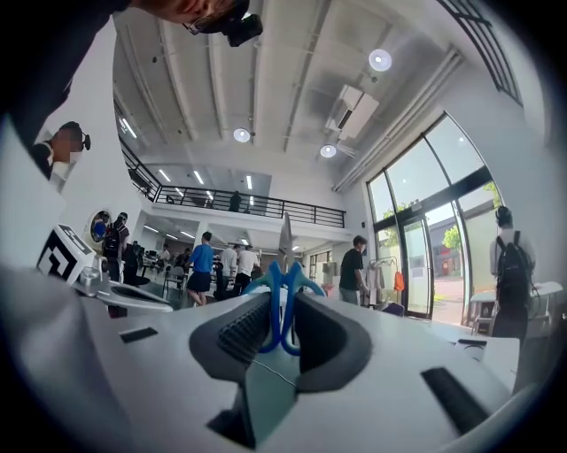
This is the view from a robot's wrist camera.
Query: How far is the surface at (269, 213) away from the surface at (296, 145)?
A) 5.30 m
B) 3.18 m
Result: B) 3.18 m
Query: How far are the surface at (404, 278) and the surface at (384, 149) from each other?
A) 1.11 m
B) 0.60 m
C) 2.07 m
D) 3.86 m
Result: D) 3.86 m
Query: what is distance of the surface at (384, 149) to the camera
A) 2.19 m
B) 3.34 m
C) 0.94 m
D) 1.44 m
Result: B) 3.34 m
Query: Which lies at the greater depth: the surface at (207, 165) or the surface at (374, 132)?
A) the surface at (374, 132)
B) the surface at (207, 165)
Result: B) the surface at (207, 165)
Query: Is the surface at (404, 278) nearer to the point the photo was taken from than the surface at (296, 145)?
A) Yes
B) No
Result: A) Yes
